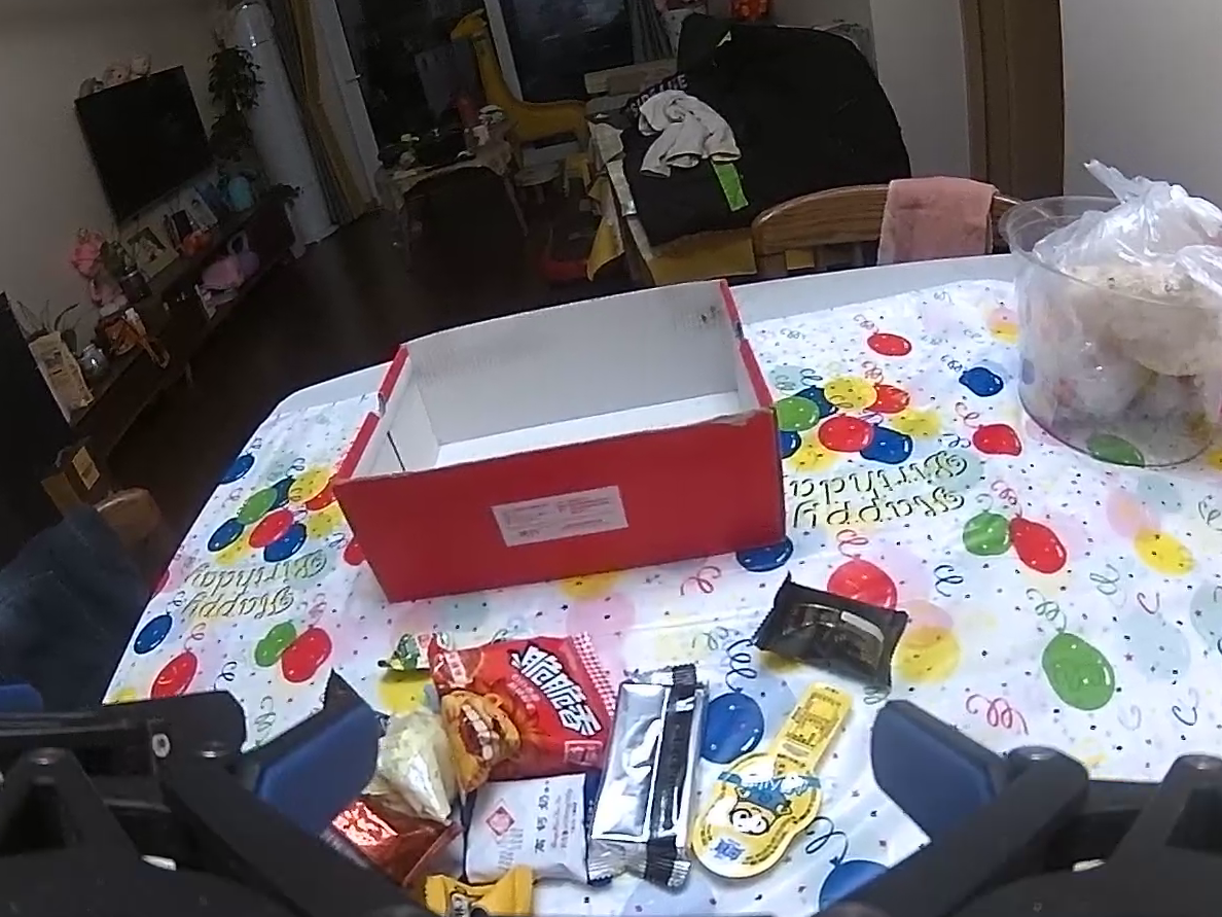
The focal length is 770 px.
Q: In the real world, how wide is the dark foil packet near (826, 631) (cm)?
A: around 4.2 centimetres
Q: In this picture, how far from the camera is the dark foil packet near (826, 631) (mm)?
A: around 410 millimetres
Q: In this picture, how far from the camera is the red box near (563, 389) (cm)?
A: around 65.6 centimetres
